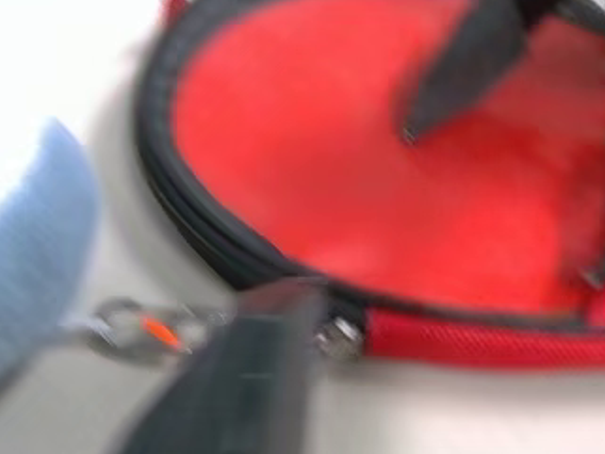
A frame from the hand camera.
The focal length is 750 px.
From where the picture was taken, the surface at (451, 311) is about 17.8 centimeters away.
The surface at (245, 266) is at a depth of 19.4 centimeters.
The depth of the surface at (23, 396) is 18.0 centimeters.
